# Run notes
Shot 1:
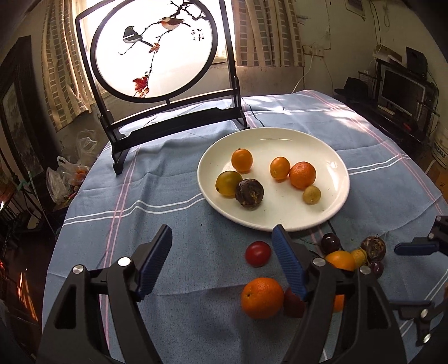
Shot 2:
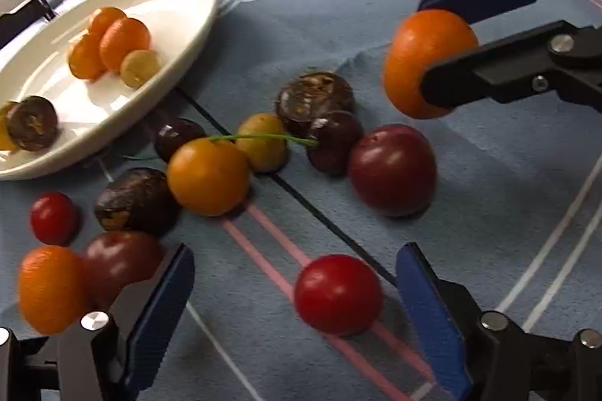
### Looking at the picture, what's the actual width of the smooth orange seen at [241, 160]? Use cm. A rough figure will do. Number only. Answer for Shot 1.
4

